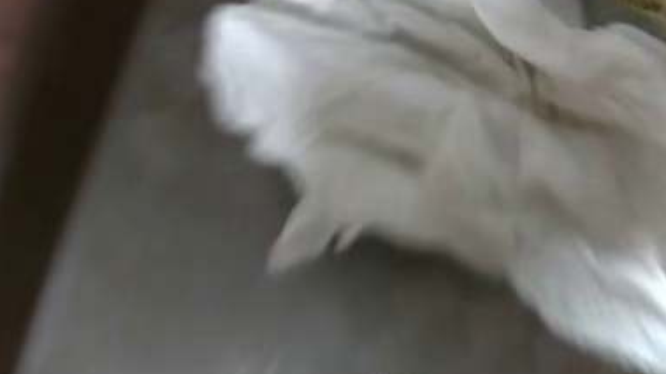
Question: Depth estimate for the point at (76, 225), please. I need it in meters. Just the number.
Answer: 0.120

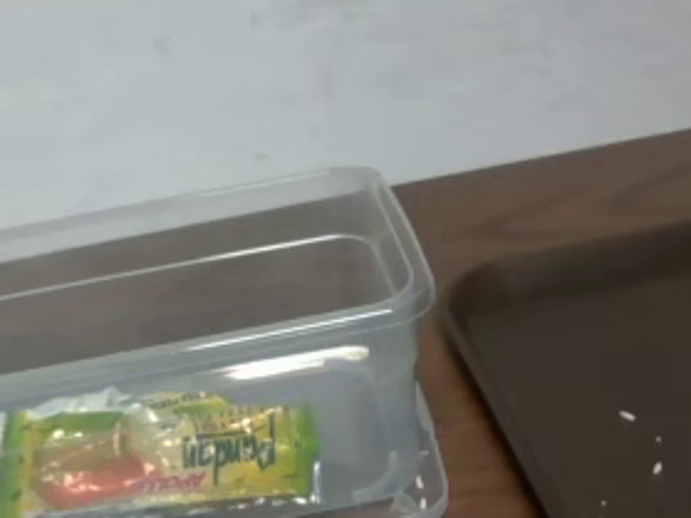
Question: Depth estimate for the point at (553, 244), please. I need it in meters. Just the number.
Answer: 0.522

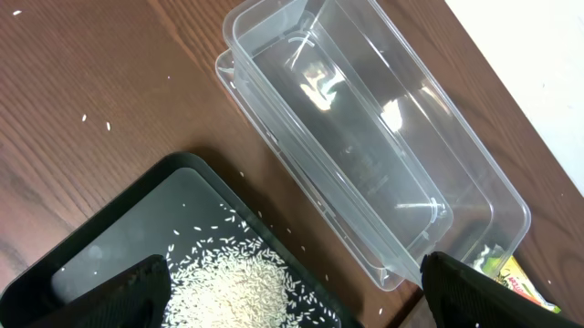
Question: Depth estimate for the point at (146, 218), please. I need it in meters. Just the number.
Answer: 0.281

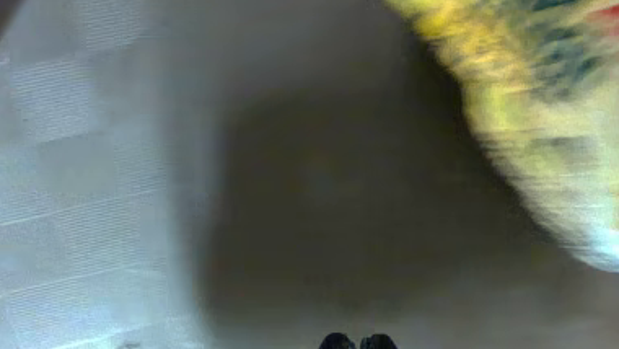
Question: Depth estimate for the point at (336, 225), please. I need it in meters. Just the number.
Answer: 0.099

